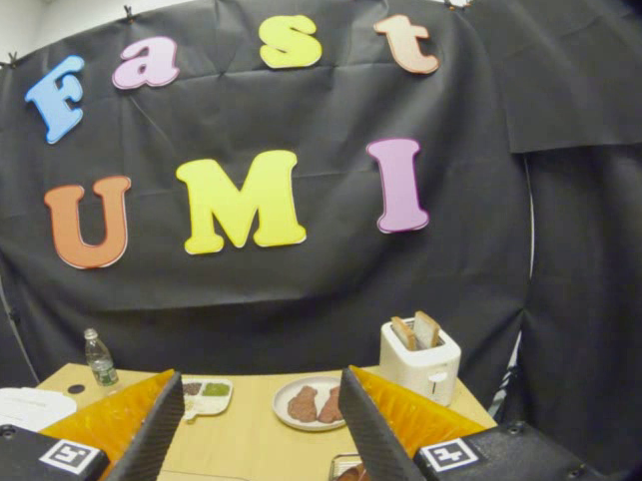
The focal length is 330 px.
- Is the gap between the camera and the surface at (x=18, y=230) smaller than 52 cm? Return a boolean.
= False
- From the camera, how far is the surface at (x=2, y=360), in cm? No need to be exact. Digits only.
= 61
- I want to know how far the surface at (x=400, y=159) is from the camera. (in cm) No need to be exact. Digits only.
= 91
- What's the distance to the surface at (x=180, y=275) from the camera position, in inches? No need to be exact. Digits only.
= 34
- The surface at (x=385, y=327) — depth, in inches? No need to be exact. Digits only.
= 28
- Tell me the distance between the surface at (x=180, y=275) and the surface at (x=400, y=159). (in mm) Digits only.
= 755
